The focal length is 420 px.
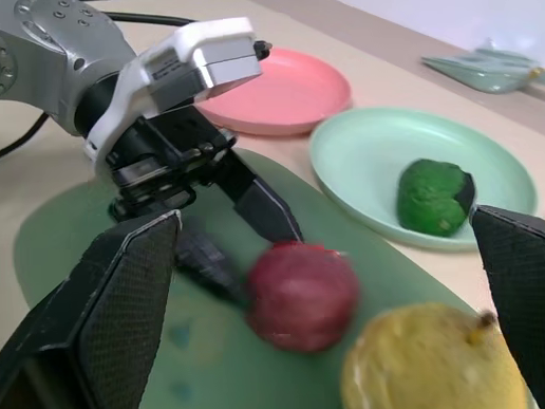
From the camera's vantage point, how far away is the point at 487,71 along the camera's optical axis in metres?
0.555

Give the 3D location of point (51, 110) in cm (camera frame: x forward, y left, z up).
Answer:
(23.9, 12.6, 5.4)

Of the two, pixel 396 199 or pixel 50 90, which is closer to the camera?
pixel 50 90

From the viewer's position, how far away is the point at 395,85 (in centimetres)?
53.1

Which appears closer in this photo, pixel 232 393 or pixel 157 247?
pixel 157 247

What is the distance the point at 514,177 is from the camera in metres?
0.354

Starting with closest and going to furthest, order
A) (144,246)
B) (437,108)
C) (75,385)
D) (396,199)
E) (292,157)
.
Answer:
1. (75,385)
2. (144,246)
3. (396,199)
4. (292,157)
5. (437,108)

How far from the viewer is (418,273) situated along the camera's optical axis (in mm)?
279

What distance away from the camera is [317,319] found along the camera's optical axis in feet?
0.676

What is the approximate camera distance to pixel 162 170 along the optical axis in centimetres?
20.9

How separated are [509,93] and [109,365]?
637 mm

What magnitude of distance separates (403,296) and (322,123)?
18.9 centimetres

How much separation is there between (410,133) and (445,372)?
31.5cm

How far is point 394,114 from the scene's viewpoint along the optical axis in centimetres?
42.7

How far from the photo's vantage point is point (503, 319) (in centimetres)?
8.5

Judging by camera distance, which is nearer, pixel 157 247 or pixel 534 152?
pixel 157 247

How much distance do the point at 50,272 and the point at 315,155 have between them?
0.218 m

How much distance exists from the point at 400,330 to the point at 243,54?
0.133m

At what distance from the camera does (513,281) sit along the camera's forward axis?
0.081 meters

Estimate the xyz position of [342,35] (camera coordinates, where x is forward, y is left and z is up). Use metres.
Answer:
(0.673, -0.117, 0.277)

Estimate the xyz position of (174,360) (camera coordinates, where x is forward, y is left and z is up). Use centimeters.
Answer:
(21.7, 5.0, -8.1)

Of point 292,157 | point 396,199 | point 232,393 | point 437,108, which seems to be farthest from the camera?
point 437,108

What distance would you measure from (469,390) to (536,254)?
8.9 cm
